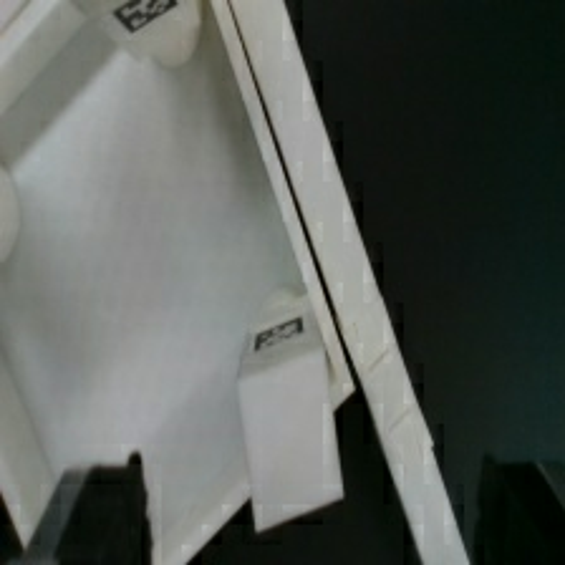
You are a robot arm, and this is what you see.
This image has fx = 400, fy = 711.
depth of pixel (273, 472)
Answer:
134 mm
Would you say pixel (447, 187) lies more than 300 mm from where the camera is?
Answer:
no
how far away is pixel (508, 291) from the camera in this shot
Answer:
221 mm
